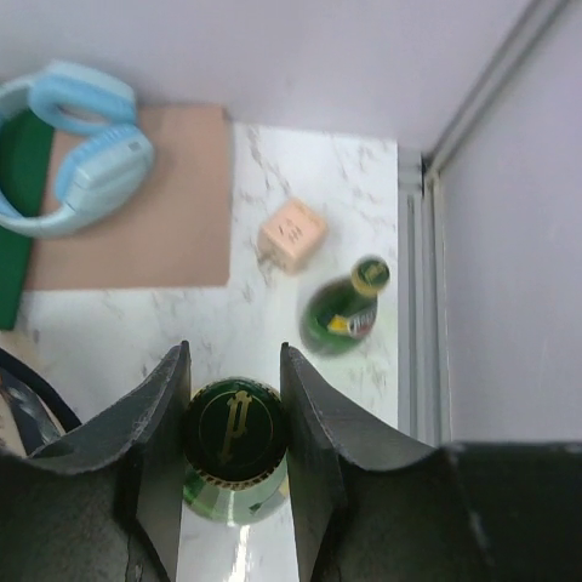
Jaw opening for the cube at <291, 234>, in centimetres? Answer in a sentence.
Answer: Side to side, the width of the cube at <291, 234> is about 6.1 cm.
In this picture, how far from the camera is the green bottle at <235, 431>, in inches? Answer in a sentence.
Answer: Seen from the camera, the green bottle at <235, 431> lies at a depth of 4.6 in.
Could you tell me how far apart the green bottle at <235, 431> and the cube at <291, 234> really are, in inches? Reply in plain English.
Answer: Straight-line distance, the green bottle at <235, 431> to the cube at <291, 234>: 16.2 in.
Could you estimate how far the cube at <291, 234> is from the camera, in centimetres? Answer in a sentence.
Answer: Measured from the camera, the cube at <291, 234> is 51.4 cm away.
